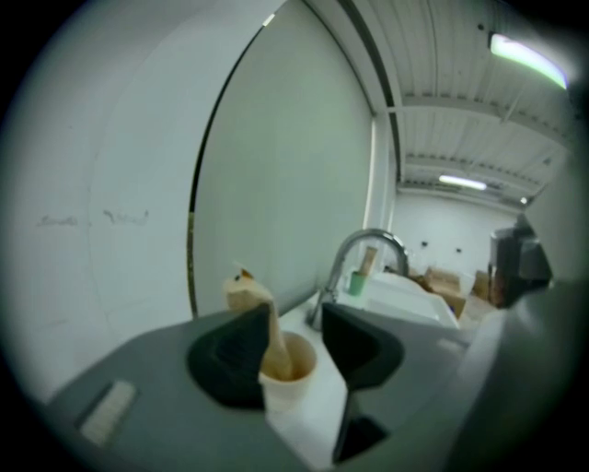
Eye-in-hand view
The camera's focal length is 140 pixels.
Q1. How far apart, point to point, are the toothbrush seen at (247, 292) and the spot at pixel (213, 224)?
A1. 20.5 centimetres

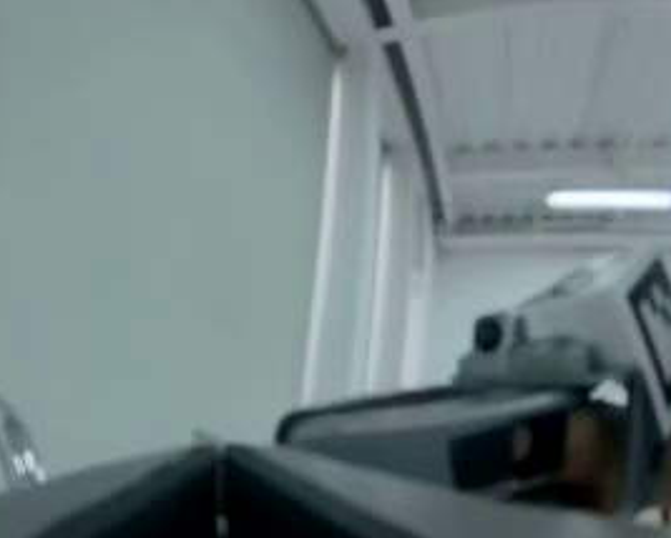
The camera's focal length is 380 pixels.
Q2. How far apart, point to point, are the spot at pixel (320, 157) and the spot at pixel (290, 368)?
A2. 84.0 centimetres

